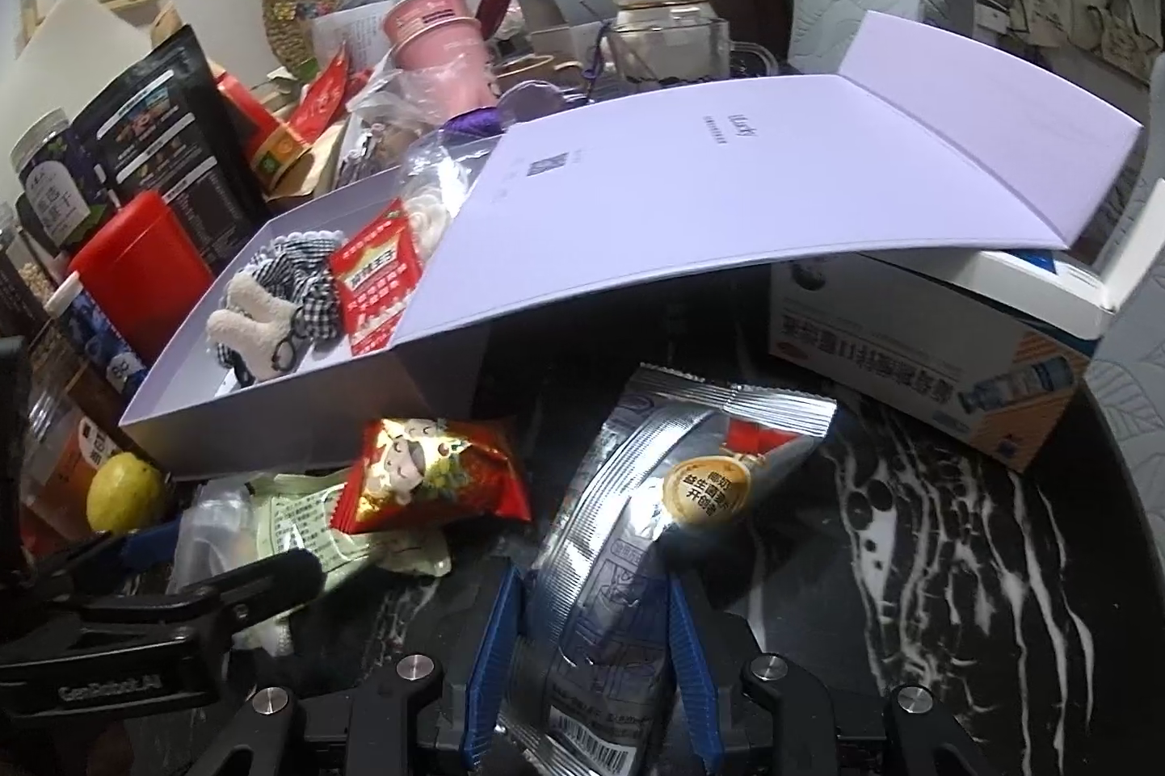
Q: Once the photo is flipped top to bottom, which side of the frame holds the box at (982, 342), right or left? Format: JSON
A: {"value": "right"}
Q: In normalised coordinates running from -1 at the left edge to +1 at the right edge, is the box at (982, 342)'s horizontal coordinate positive or negative? Format: JSON
A: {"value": "positive"}
